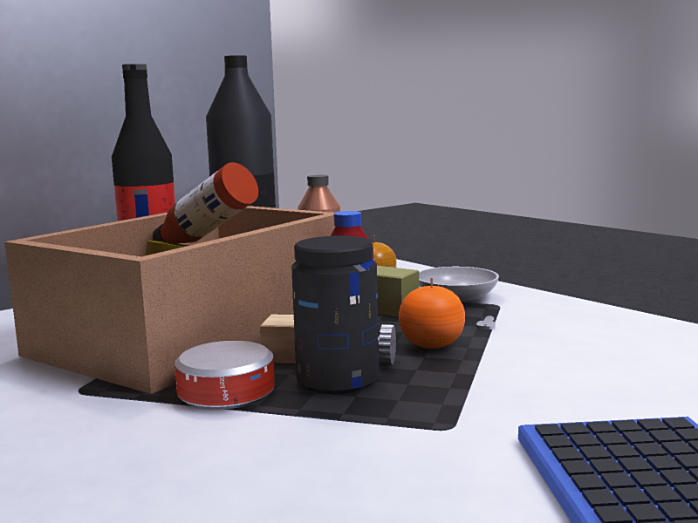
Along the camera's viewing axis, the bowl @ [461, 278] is 39.5 inches out.
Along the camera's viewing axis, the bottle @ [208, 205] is 32.1 inches out.
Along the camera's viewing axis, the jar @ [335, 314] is 25.2 inches out.
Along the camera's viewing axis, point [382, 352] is 28.0 inches out.
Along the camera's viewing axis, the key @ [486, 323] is 33.1 inches out.
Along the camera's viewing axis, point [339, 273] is 25.0 inches out.
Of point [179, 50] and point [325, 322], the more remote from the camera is point [179, 50].
